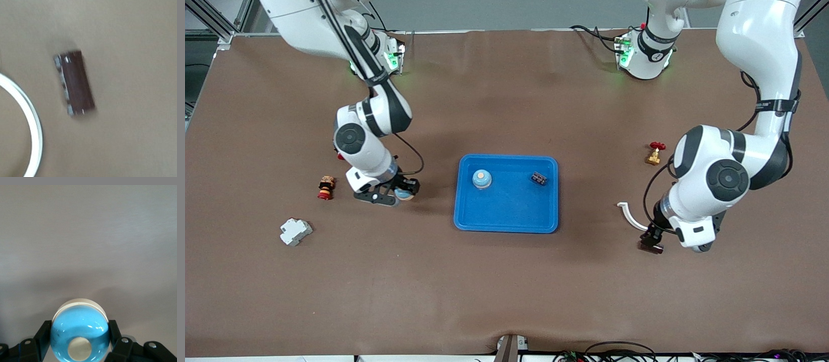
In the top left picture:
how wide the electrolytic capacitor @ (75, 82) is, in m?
Approx. 0.026 m.

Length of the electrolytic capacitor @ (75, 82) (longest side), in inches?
Approx. 2.5 in.

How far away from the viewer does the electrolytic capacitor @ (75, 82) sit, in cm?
Approx. 29.4 cm.

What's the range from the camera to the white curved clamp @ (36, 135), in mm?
Approx. 305 mm.

